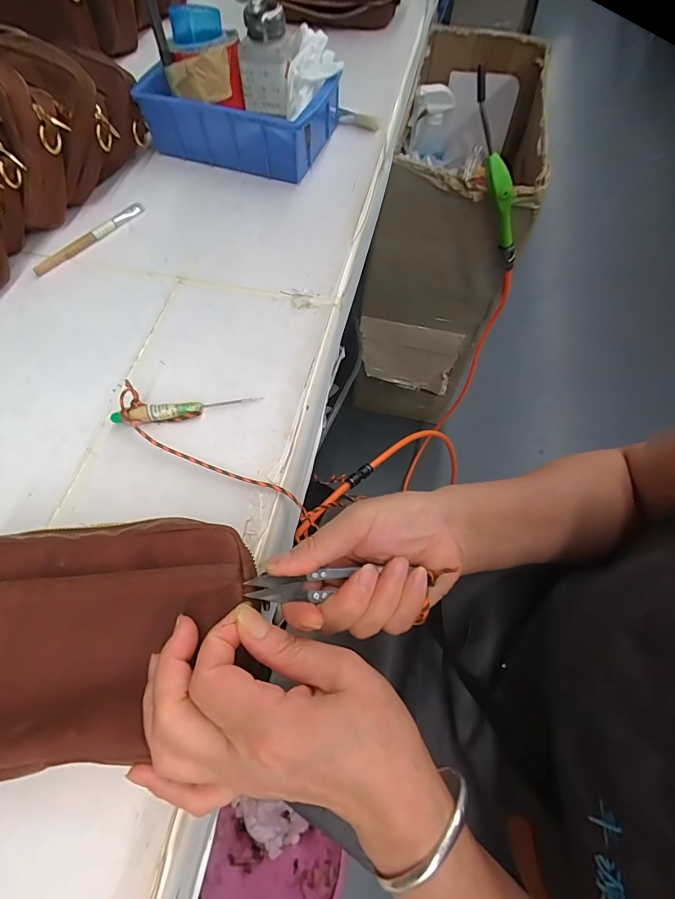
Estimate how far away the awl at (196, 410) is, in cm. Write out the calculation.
Edge pixels: (115, 411), (245, 404)
Real size ~ 10.5 cm
Size in the image = sqrt((245 - 115)**2 + (411 - 404)**2) = 130 px
Focal length ~ 420 px
Depth = focal length * real size / size in the image = 420 * 10.5 / 130 = 33.9 cm
